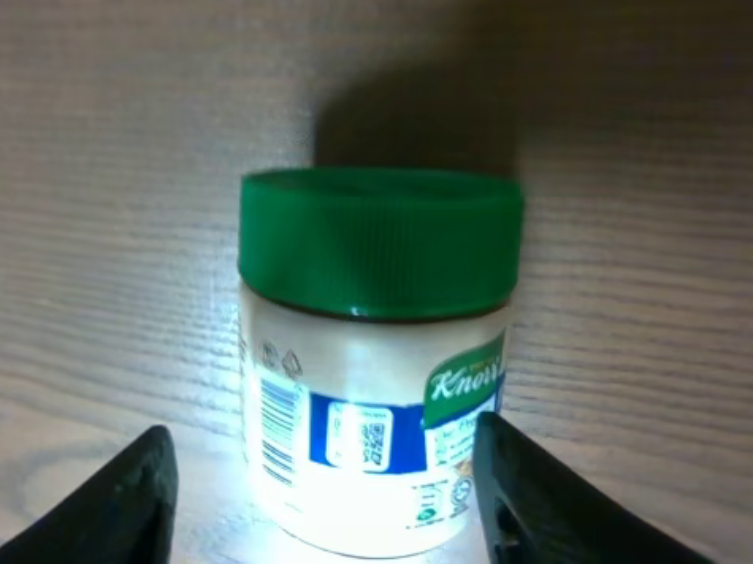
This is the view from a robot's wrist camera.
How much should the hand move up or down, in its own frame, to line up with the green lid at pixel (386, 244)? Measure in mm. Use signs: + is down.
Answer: -37
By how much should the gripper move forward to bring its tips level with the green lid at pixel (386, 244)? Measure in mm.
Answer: 17
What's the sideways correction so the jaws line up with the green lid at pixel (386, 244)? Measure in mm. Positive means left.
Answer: -14
